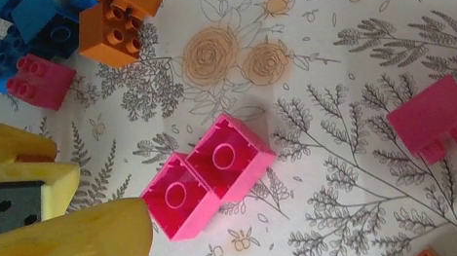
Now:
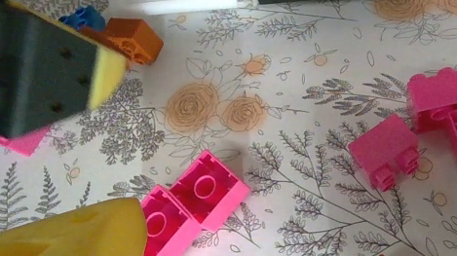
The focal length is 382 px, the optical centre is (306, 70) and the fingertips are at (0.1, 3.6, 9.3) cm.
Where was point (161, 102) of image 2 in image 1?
[177, 51]
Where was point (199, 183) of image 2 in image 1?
[217, 152]
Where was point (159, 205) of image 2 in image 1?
[177, 173]
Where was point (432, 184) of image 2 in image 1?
out of view
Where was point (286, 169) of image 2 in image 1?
[316, 132]
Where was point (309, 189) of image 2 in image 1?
[342, 155]
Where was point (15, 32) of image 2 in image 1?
out of view
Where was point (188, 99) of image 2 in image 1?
[205, 47]
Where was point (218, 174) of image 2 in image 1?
[237, 142]
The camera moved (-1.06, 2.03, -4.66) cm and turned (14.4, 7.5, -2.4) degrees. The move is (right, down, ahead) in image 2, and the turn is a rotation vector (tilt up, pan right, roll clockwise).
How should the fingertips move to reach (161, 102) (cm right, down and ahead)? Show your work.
Same point in image 1: (177, 51)
Lens distortion: small
With the camera's turn undone = (177, 51) rotated by (-14.4, -7.5, 2.4) degrees = (114, 143)
Shift in x = 114 - 161 = -47 px
Pixels from centre = 114 - 306 = -192 px
Depth = (focal length * move right - pixels from centre * move ahead) / shift = (382 * (-1.06) - (-192) * (-4.66)) / (-47) = (-404.92 - 894.72) / (-47) = -1299.64 / (-47) = 27.7 cm
Right of the camera = (x - centre x) * depth / focal length = (161 - 306) * 27.7 / 382 = -10.5 cm
Down from the camera = (y - centre y) * depth / focal length = (102 - 70) * 27.7 / 382 = 2.3 cm
Offset = (right, down, depth) - fingertips = (-10.5, 2.3, 27.7) - (0.1, 3.6, 9.3) = (-10.6, -1.3, 18.4) cm
Between the fingers? no
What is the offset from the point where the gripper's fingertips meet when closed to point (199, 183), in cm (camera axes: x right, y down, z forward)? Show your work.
Same point in image 1: (217, 152)
Lens distortion: small
With the camera's turn undone = (217, 152) rotated by (-14.4, -7.5, 2.4) degrees = (145, 261)
Shift in y = 261 - 183 = 78 px
Pixels from centre = 261 - 70 = 191 px
Depth = (focal length * move down - pixels from centre * move ahead) / shift = (382 * 2.03 - 191 * (-4.66)) / 78 = (775.46 - (-890.06)) / 78 = 1665.52 / 78 = 21.4 cm
Right of the camera = (x - centre x) * depth / focal length = (199 - 306) * 21.4 / 382 = -6.0 cm
Down from the camera = (y - centre y) * depth / focal length = (183 - 70) * 21.4 / 382 = 6.3 cm
Offset = (right, down, depth) - fingertips = (-6.0, 6.3, 21.4) - (0.1, 3.6, 9.3) = (-6.1, 2.7, 12.1) cm
Between the fingers? no
